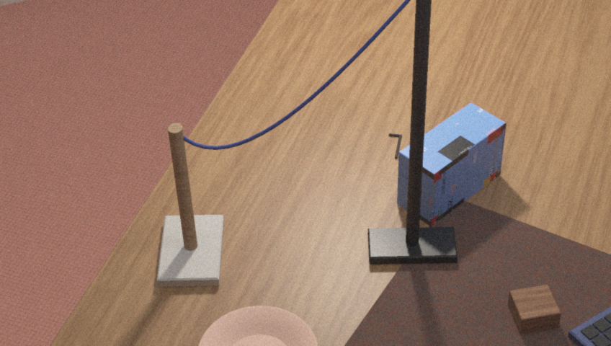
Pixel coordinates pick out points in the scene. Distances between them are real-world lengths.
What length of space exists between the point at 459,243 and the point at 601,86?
40.5cm

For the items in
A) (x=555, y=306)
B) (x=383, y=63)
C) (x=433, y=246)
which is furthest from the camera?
(x=383, y=63)

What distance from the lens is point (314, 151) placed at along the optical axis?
5.611 feet

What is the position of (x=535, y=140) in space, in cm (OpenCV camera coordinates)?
(33.1, -4.6, 171.4)

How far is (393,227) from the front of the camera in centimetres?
159.5

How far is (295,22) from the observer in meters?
1.94

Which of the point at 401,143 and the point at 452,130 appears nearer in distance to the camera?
the point at 452,130

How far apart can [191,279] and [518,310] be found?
41.1 centimetres

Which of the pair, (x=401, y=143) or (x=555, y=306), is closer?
(x=555, y=306)

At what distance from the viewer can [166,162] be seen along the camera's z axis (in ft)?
9.77

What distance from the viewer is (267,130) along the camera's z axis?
1.42 metres

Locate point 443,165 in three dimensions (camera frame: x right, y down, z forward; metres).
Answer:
(0.178, -0.010, 1.539)

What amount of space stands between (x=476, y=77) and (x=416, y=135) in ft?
1.44

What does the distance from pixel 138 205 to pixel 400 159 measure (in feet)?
4.62

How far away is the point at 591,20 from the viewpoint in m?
1.92

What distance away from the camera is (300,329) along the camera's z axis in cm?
144.8

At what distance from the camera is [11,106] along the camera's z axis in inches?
124.29
